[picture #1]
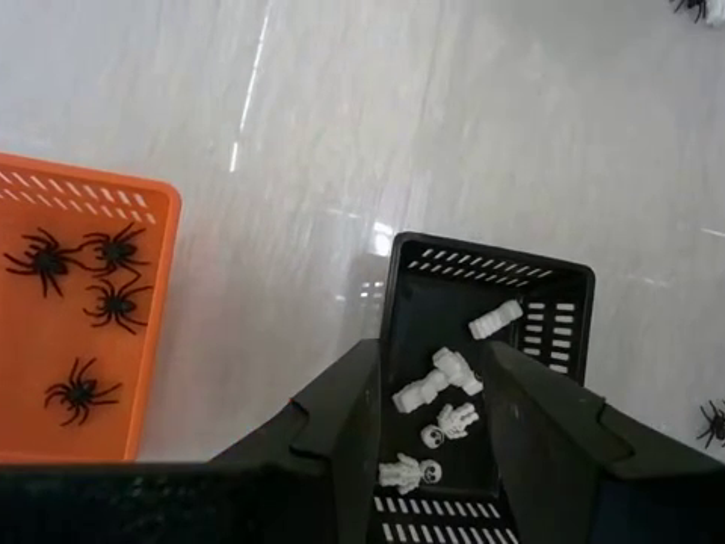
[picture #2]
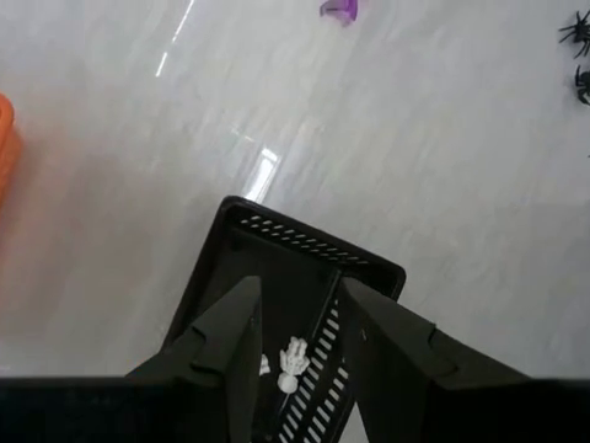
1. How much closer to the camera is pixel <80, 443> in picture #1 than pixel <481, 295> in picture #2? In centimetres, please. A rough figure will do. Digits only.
6
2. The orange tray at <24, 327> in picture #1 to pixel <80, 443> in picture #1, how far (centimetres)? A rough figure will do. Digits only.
6
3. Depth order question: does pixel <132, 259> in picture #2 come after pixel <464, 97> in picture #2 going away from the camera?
no
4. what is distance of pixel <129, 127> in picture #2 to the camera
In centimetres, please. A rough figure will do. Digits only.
23
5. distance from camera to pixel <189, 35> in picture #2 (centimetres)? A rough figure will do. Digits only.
23
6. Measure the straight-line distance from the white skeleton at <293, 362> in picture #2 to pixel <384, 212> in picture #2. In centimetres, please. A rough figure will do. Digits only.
12
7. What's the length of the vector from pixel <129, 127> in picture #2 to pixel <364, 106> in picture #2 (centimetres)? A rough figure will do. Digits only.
15
